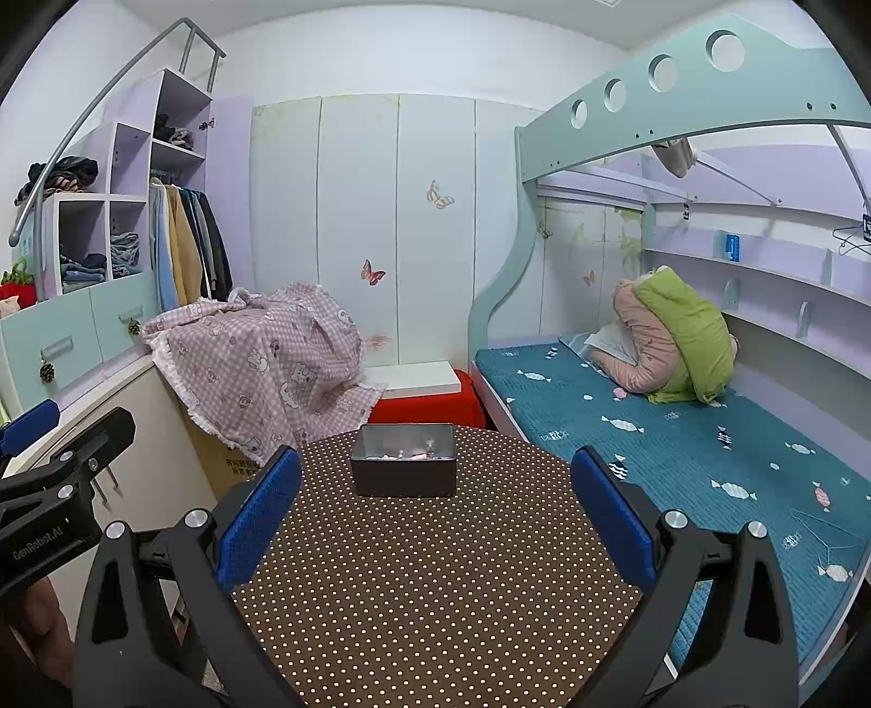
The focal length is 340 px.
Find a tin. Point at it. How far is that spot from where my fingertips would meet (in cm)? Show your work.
Where the fingertips would meet: pixel (438, 447), depth ~ 12.9 cm
Tin: pixel (403, 461), depth ~ 42.0 cm
Ahead = object depth - fingertip depth = 42.0 - 12.9 = 29.1 cm
Right of the fingertips ~ -4.3 cm
Down from the fingertips ~ 10.1 cm
Total distance = sqrt(ahead**2 + right**2 + down**2) = sqrt(29.1**2 + (-4.3)**2 + 10.1**2) = 31.1 cm
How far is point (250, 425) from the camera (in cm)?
96.5
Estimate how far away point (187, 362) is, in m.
0.888
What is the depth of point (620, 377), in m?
1.333
